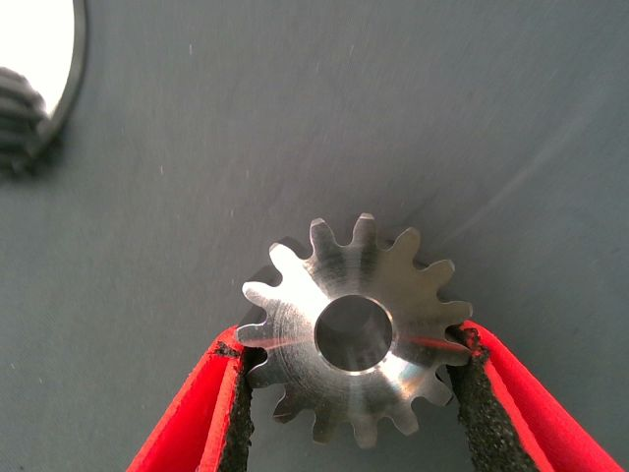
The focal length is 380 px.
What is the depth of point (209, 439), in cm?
6.1
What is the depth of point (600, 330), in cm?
15.2
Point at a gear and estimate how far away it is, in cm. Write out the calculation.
Location: (361, 269)
Edges: (344, 421), (367, 215)
Span in pixels = sqrt((367 - 344)^2 + (421 - 215)^2) = 207 px
Physical span: about 4.3 cm
Depth = focal length * physical span / span in pixels = 380 * 4.3 / 207 = 7.9 cm
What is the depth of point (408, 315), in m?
0.077
